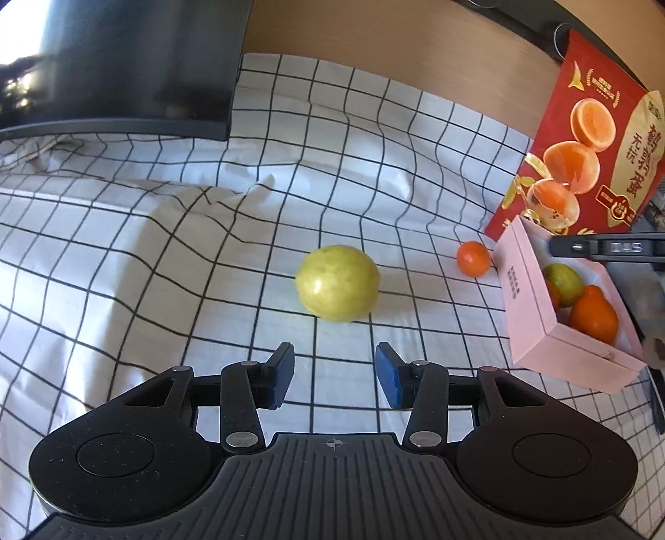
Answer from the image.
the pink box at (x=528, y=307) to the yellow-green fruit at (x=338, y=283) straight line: 20.7 centimeters
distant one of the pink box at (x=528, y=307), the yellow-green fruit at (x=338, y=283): the pink box
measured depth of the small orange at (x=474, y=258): 33.0 centimeters
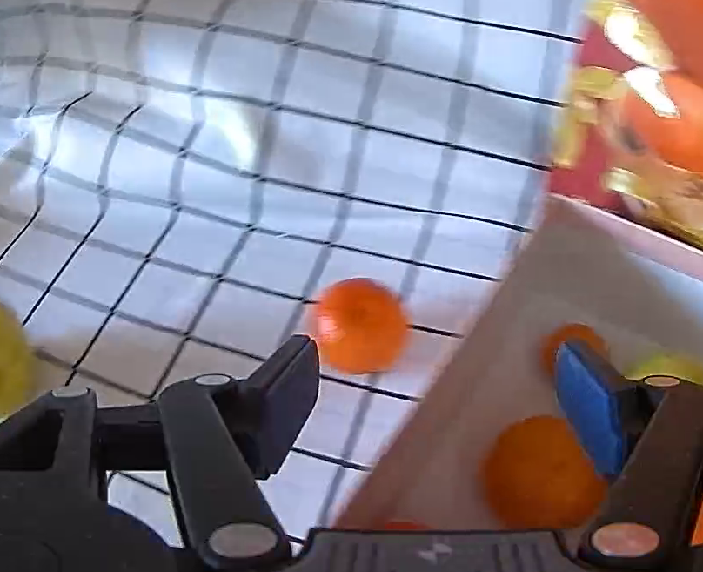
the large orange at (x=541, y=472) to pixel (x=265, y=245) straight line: 18.5 centimeters
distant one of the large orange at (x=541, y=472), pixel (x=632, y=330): pixel (x=632, y=330)
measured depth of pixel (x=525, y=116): 33.1 centimeters
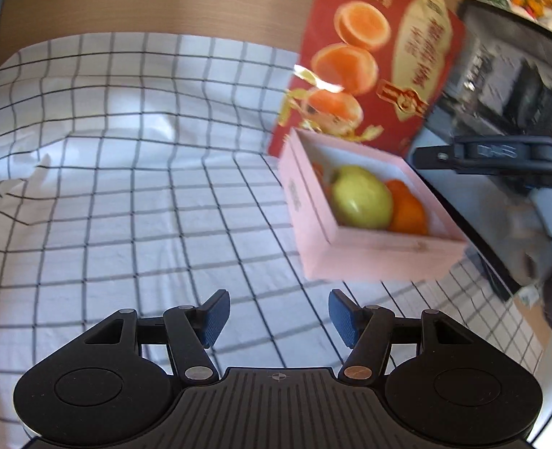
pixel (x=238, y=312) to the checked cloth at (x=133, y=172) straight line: 21.6 centimeters
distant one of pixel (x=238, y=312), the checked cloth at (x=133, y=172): the checked cloth at (x=133, y=172)
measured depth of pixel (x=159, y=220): 25.5 centimeters
